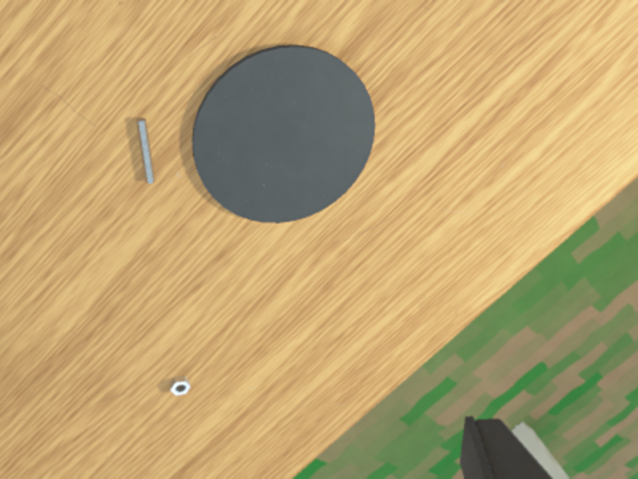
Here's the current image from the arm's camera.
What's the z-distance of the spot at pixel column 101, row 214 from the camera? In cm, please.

About 28.9 centimetres.

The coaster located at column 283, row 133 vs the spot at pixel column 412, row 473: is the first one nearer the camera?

yep

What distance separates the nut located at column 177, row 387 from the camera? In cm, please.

Approximately 36.0 centimetres.

